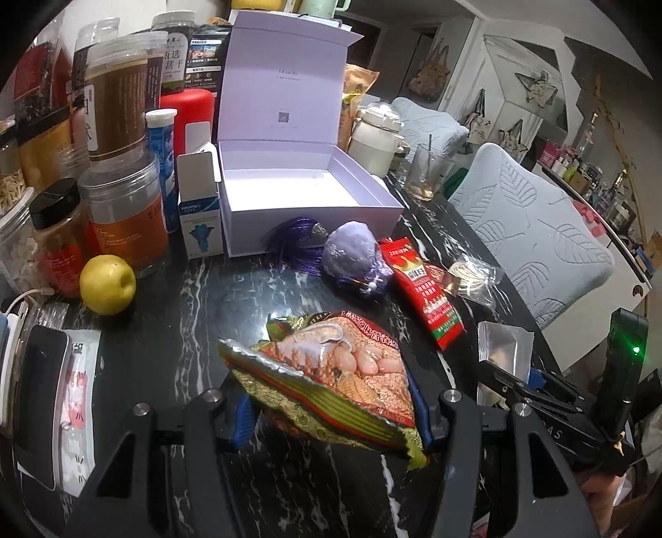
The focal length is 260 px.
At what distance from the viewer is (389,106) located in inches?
15.94

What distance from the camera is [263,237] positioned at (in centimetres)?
26.0

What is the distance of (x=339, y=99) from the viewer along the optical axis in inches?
15.36

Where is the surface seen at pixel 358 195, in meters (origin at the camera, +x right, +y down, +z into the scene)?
(0.047, -0.139, 0.402)

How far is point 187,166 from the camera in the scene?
17.0 centimetres

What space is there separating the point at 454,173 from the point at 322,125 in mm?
2012

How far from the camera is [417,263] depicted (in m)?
0.292

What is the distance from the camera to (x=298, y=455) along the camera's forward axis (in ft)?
0.491

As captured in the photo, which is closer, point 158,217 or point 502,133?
point 158,217

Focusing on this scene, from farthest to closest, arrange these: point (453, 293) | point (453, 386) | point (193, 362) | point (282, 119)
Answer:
point (282, 119) > point (453, 293) > point (453, 386) > point (193, 362)

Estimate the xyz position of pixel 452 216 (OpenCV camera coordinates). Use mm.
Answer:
(271, -141, 505)

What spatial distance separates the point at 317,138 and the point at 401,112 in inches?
24.89

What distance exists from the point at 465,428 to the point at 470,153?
2488 mm

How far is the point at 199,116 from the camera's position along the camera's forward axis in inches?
8.99

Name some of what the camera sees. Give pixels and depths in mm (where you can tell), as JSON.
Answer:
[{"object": "yellow apple", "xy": [108, 284]}, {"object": "purple pouch", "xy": [356, 253], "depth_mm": 247}, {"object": "open lilac box", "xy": [306, 195], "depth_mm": 382}, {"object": "small carton", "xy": [201, 215], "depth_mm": 212}, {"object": "red packet", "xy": [422, 298], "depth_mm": 262}]

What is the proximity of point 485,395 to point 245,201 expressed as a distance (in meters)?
0.370

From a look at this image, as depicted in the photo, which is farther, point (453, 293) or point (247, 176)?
point (247, 176)

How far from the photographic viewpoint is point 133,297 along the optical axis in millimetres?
176
